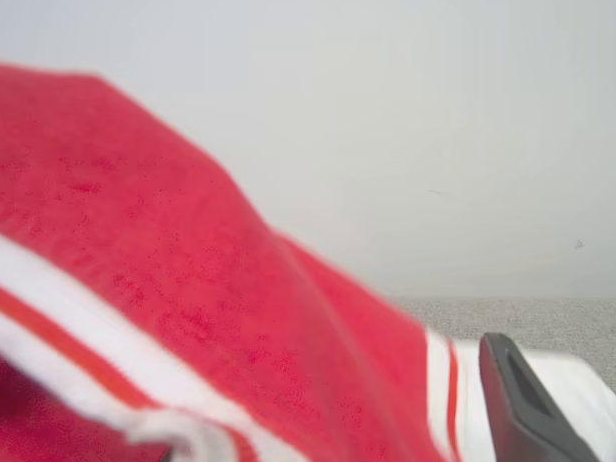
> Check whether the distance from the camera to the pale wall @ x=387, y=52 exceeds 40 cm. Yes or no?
Yes
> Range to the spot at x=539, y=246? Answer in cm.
Approximately 51.2 cm
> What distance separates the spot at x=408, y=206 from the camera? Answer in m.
Approximately 0.533 m
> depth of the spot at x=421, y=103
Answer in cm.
Approximately 49.0 cm
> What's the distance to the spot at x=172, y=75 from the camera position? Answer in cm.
Approximately 54.3 cm
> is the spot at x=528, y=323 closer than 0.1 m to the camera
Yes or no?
No
